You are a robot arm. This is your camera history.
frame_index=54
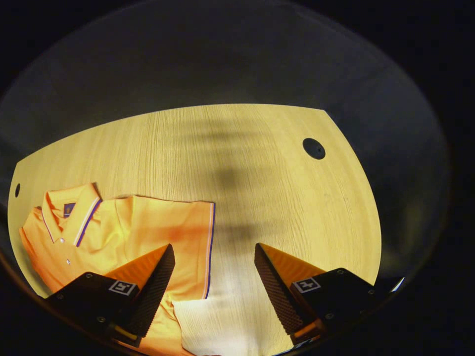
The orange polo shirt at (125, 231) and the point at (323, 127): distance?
0.457 m.

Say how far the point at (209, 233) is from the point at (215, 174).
0.098 m.

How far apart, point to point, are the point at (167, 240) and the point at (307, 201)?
0.217 m.

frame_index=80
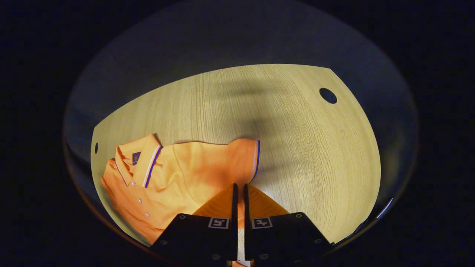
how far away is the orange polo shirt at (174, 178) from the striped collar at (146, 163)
0.075 m.

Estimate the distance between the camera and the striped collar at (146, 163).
0.179 m.

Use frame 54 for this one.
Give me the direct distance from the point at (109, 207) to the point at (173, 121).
0.215 m.

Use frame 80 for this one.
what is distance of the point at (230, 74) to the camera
0.258 m.

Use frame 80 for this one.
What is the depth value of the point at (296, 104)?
0.216 m.

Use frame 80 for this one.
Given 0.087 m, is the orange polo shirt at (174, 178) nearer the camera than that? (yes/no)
No.

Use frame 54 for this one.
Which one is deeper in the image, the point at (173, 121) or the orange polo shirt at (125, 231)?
The point at (173, 121).

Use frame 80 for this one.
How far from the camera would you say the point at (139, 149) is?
0.199 m.

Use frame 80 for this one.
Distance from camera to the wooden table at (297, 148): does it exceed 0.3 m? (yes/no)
No.

